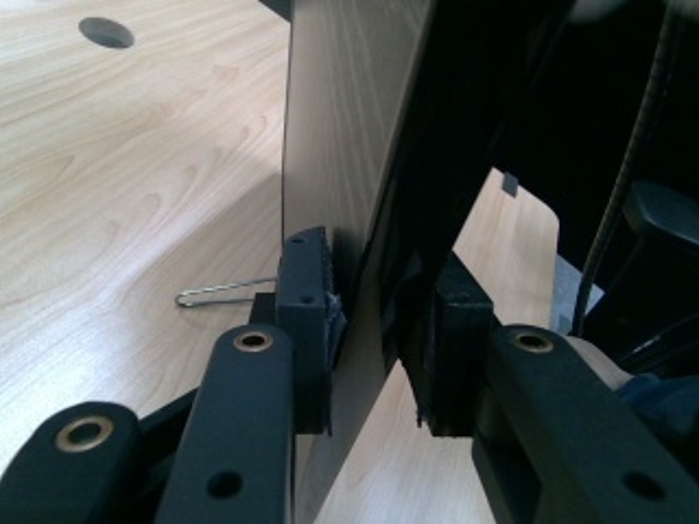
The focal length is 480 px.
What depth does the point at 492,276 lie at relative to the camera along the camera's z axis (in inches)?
19.16

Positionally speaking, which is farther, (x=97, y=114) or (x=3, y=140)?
(x=97, y=114)

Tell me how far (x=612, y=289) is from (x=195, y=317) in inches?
19.41

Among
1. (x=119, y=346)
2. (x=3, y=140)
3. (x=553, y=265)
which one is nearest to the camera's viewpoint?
(x=119, y=346)

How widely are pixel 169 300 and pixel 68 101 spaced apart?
0.20m

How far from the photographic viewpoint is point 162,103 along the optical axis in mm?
410

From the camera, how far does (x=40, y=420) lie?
22.7 cm

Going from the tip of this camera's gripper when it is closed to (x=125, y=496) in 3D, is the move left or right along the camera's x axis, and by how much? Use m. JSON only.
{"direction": "left", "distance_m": 0.028}

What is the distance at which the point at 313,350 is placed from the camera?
0.08 meters

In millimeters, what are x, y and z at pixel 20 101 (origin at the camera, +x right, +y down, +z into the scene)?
(-248, -121, 338)

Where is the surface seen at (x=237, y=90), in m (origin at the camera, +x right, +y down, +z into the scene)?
(-0.115, -0.174, 0.474)

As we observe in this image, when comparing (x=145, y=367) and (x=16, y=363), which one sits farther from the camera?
(x=145, y=367)

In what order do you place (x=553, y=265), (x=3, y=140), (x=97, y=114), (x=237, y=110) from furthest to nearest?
(x=553, y=265)
(x=237, y=110)
(x=97, y=114)
(x=3, y=140)

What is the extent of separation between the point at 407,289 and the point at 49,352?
0.802 feet

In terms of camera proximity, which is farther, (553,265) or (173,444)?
(553,265)

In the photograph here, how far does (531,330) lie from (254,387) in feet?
0.15

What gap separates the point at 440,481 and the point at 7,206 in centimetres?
33.2

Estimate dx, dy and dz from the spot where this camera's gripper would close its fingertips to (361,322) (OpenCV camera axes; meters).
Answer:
(0.001, 0.009, -0.022)

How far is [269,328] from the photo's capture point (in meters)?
0.08

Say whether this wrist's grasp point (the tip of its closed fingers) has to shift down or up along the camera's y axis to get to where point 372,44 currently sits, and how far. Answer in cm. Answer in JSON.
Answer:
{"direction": "up", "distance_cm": 3.9}

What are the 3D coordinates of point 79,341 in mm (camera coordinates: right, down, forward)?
(-154, 45, 258)

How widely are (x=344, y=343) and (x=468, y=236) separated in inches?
17.10

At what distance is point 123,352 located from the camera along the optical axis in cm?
26.7

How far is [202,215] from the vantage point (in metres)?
0.36

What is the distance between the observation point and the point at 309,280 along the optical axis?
3.46 inches

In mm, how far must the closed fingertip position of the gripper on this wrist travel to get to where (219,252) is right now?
251

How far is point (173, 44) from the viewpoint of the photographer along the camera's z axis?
1.543ft
